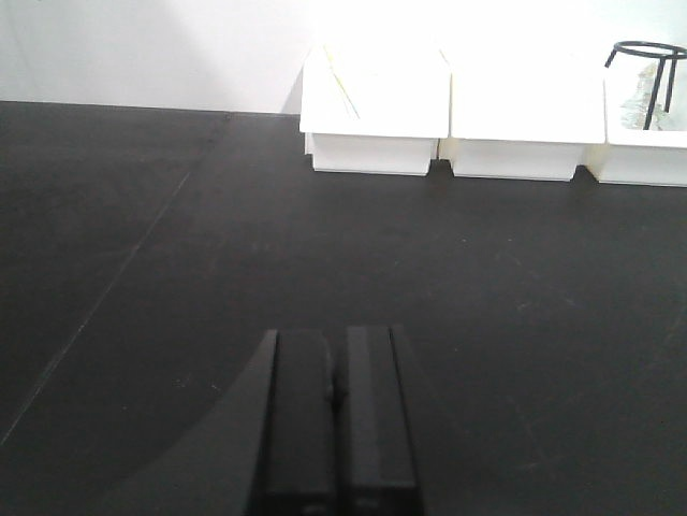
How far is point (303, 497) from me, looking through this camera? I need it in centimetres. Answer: It's about 7.2 cm away.
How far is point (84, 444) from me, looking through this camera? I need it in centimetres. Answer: It's about 28.3 cm away.
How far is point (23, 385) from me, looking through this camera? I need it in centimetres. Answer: It's about 31.7 cm away.
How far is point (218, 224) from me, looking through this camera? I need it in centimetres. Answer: It's about 49.1 cm away.
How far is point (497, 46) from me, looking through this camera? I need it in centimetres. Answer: It's about 72.4 cm away.
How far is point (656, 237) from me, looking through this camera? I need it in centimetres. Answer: It's about 49.5 cm away.
